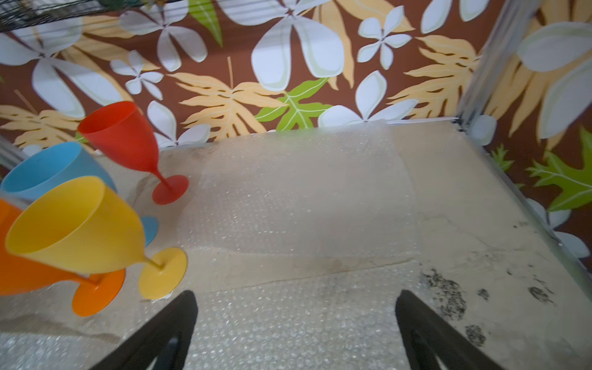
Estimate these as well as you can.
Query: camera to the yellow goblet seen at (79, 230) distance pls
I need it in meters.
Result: 0.185 m
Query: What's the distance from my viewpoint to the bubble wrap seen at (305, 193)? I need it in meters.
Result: 0.386 m
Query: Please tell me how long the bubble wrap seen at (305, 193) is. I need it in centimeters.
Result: 42.5 cm
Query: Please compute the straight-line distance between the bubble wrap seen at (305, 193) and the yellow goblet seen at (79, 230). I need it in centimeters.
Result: 29.3 cm
